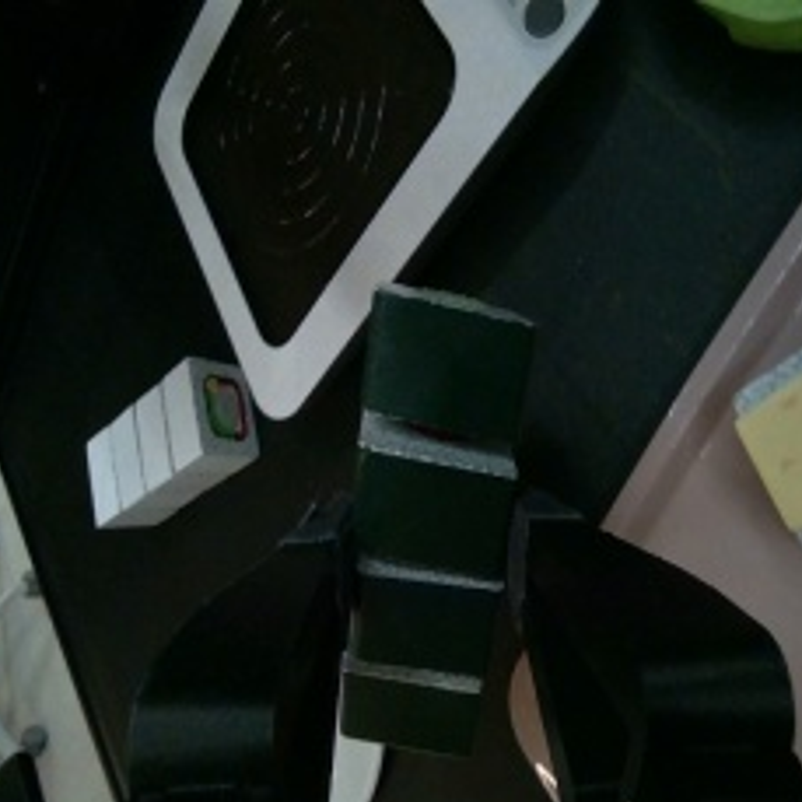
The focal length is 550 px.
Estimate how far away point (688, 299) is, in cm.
17.0
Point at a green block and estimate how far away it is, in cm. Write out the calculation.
Position in the image: (439, 362)
Opposite edges: (368, 350), (527, 379)
Size in the image = √((527 − 368)² + (379 − 350)²) = 162 px
Physical size ≈ 3.6 cm
Depth = focal length × physical size / size in the image = 550 × 3.6 / 162 = 12.2 cm
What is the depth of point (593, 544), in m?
0.103
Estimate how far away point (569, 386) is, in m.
0.189
